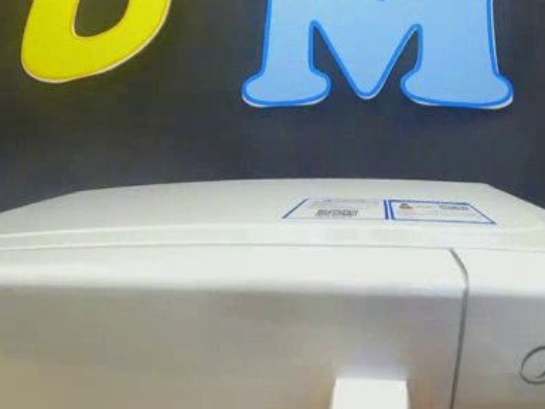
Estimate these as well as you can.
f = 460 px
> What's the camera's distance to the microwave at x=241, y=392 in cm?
11.8
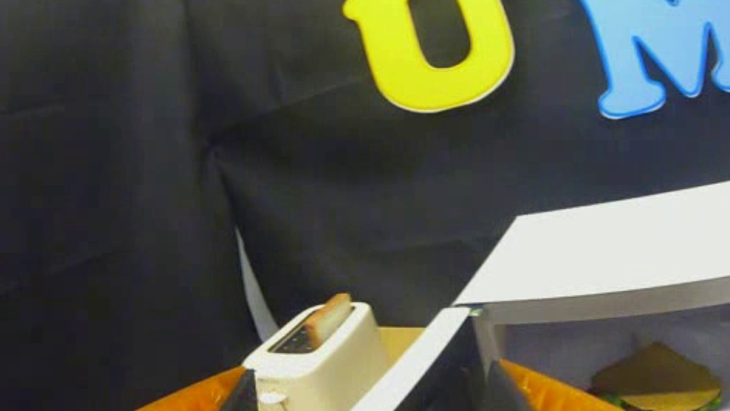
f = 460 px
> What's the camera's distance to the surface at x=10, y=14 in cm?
65.4
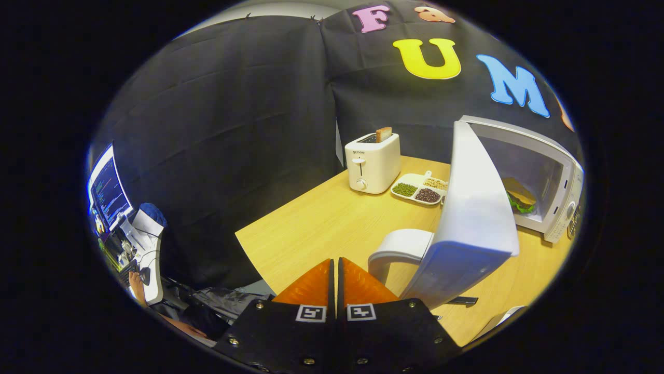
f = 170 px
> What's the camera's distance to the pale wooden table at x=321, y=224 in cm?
42.8
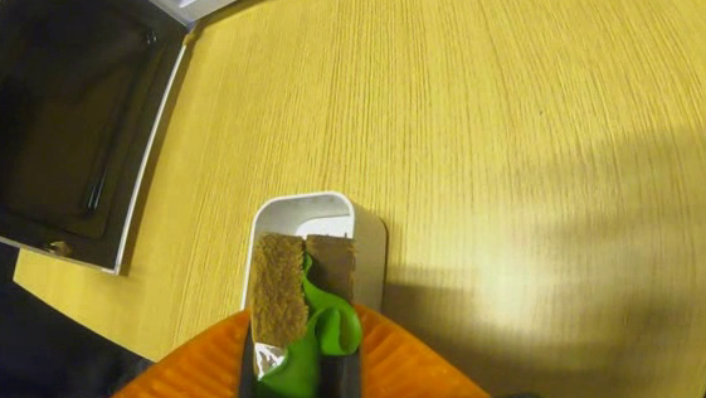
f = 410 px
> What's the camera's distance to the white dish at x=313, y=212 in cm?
25.5
